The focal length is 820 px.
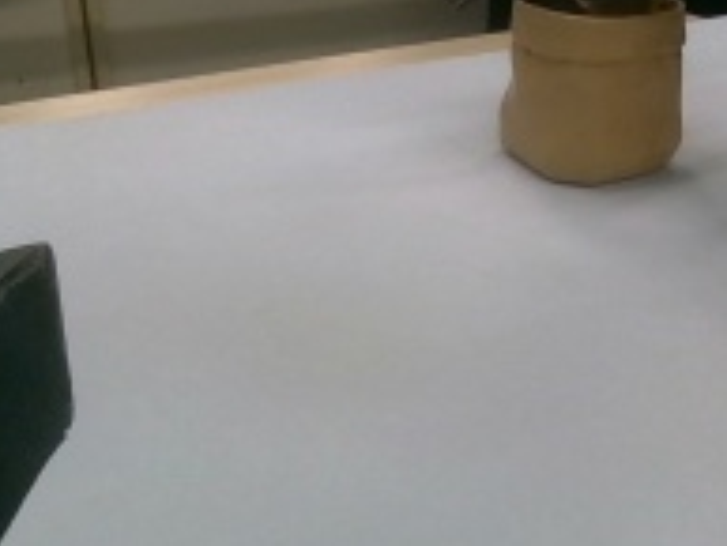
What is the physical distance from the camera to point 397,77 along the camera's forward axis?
0.492 m

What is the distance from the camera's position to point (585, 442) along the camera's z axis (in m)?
0.231

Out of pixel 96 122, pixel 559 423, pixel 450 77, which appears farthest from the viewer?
pixel 450 77

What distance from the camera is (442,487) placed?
21.6 centimetres

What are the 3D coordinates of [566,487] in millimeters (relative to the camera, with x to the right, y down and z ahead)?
(53, 56, 216)

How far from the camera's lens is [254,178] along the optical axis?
372mm

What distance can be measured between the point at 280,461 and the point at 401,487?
3.3 centimetres

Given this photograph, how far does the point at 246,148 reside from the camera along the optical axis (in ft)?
1.307

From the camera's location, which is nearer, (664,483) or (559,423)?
(664,483)

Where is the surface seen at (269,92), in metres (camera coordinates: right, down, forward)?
(-0.054, -0.104, 0.464)

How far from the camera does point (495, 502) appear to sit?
21.2 centimetres

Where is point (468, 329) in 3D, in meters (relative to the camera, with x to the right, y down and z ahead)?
(0.035, 0.019, 0.277)

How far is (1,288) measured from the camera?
3.25 inches

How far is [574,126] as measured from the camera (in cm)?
35.8

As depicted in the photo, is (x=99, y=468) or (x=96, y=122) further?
(x=96, y=122)

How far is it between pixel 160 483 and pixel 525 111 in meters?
0.238

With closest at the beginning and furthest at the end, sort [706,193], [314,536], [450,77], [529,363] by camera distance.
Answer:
[314,536], [529,363], [706,193], [450,77]

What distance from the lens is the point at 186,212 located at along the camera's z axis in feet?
1.125

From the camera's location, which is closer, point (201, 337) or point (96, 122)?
point (201, 337)

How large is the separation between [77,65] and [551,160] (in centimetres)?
133.1

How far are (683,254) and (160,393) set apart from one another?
8.14 inches

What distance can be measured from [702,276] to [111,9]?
1.401m
